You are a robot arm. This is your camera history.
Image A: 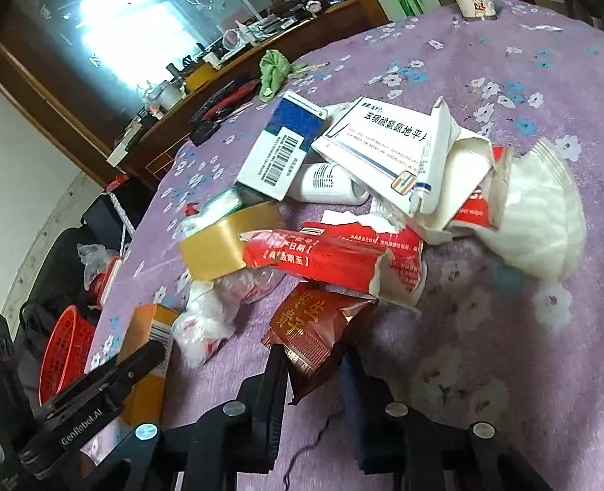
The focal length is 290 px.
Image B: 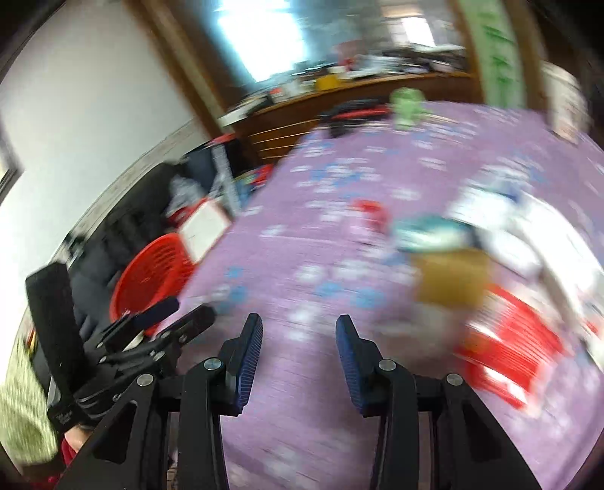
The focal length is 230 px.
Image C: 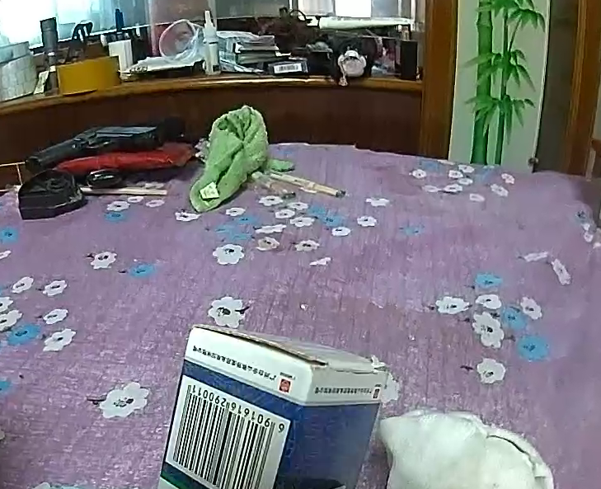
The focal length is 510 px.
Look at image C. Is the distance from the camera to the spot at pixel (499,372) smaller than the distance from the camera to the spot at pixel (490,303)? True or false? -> True.
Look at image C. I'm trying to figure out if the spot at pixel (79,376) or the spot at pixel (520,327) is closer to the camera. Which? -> The spot at pixel (79,376).
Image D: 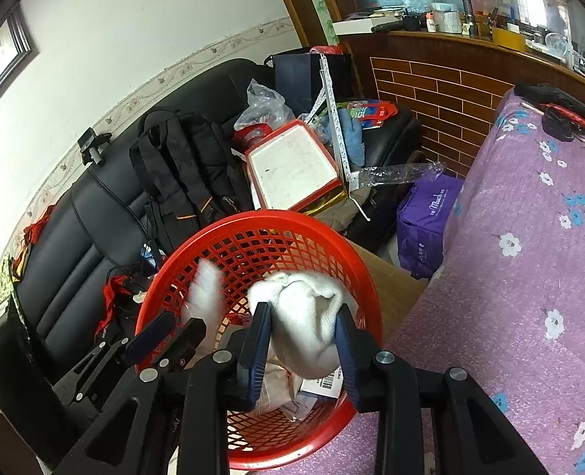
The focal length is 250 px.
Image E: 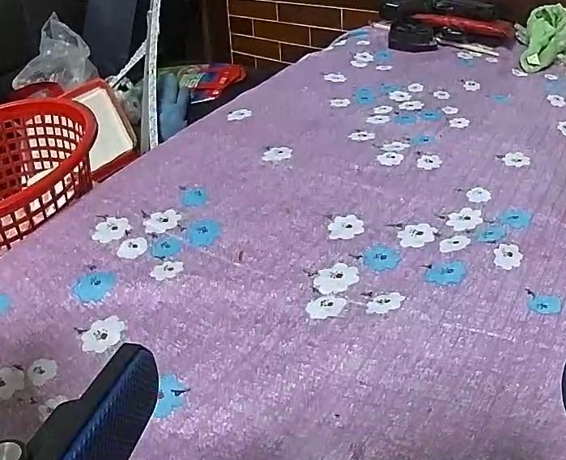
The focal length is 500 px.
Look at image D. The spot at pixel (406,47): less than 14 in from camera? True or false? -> False.
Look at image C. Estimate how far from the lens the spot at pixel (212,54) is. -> 31.0 in.
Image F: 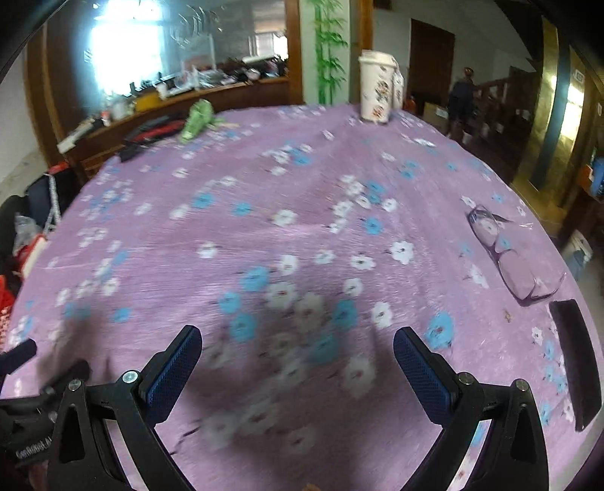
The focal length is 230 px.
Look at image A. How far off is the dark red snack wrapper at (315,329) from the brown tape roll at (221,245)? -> 3.3 in.
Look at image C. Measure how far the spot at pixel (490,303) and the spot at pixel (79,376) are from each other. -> 10.3 in.
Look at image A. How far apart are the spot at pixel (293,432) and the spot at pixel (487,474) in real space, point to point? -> 4.2 in.
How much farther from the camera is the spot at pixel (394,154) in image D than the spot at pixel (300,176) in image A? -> 21.0 in.
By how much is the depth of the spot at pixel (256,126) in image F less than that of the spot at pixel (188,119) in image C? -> 12.4 in.
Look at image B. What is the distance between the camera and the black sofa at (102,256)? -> 34.1 in.
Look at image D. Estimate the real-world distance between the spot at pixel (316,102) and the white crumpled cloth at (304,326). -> 32.5 in.
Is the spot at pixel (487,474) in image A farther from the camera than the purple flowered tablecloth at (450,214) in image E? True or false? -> False.
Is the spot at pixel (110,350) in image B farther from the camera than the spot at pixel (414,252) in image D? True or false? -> False.
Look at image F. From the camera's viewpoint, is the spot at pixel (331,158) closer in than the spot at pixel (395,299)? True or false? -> False.
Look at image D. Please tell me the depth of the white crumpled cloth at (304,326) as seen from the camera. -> 4.1 in.
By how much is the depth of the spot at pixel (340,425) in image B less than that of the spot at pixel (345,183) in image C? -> 15.8 in.
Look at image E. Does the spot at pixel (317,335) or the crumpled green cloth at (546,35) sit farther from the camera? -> The crumpled green cloth at (546,35).
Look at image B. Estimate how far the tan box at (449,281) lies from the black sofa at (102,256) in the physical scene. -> 51.9 in.
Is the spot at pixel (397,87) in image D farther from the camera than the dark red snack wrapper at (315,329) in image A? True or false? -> True.
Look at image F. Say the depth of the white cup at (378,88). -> 15.4 in.
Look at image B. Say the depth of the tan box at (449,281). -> 5.1 in.
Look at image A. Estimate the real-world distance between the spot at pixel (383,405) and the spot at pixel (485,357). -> 2.4 in.
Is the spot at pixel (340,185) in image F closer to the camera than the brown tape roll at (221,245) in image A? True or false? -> False.
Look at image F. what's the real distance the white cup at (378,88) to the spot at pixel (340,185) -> 13.5 in.
